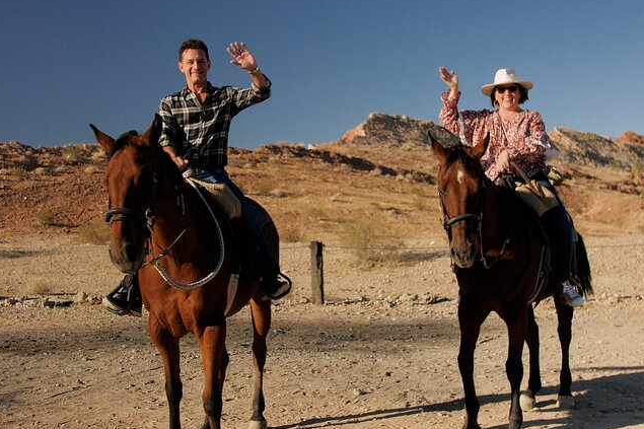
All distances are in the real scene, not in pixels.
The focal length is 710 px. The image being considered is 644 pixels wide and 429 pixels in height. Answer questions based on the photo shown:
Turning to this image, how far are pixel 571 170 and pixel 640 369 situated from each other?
42926 mm

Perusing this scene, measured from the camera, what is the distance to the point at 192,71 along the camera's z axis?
18.5ft

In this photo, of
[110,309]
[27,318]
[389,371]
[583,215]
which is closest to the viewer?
[110,309]

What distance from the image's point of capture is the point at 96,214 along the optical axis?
30053mm

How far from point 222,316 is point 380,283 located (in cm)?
1235

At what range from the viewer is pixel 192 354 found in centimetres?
938

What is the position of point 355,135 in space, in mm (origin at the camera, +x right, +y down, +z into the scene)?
(3127, -7392, 66228)

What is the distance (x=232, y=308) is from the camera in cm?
561

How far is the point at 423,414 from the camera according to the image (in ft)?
22.2

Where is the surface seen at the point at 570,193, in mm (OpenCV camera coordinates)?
(14170, -1215, 40493)

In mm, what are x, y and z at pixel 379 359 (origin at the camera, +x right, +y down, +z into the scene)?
(751, 1884, 9224)

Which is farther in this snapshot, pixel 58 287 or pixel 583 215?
pixel 583 215

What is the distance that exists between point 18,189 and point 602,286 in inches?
1034

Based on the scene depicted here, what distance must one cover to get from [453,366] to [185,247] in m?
4.85

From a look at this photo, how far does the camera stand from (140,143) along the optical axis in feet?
14.8

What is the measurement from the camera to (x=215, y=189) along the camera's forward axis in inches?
217

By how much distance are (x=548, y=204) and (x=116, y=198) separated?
3966mm

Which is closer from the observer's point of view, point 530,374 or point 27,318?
point 530,374

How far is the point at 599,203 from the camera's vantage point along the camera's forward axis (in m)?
37.1

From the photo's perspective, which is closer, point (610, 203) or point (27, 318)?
point (27, 318)

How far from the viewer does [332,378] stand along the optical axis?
8.16 m

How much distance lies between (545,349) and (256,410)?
491 centimetres

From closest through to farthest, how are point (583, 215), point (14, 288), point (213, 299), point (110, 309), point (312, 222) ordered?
1. point (213, 299)
2. point (110, 309)
3. point (14, 288)
4. point (312, 222)
5. point (583, 215)
